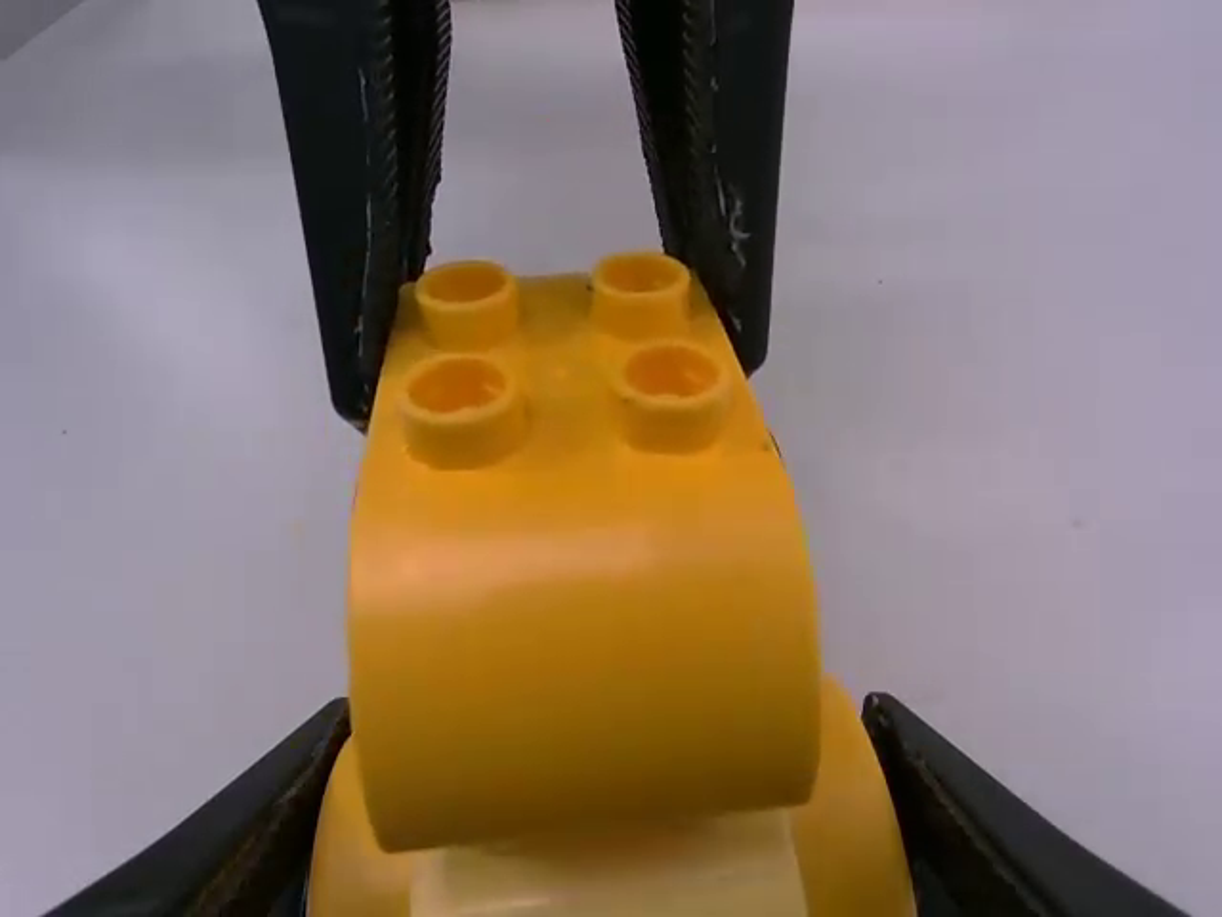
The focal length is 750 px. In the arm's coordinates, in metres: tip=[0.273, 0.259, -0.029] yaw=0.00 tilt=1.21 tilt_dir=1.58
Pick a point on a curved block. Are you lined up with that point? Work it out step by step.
Curved block: pixel (583, 633)
Spot straight below the gripper: (618, 742)
Gap right in the image ≈ -0.001 m
Gap up in the image ≈ -0.012 m (measured parallel to the ground, though from here the point appears above the landing spot)
Image right, in the arm's axes = (cos(yaw), sin(yaw)) = (cos(0.00), sin(0.00)) = (1.000, 0.000)
Image up, in the arm's axes = (-sin(yaw), cos(yaw)) = (0.000, 1.000)
Move = gap right * image right + gap up * image up = -0.001 * (1.000, 0.000) + (-0.012) * (0.000, 1.000) = (-0.001, -0.012) m
New position = tip + move = (0.273, 0.259) + (-0.001, -0.012) = (0.272, 0.247) m
Length of the move = sqrt((-0.001)^2 + (-0.012)^2) = 0.012 m
Lined up (within 0.02 m)? 0.012 < 0.02, so yes
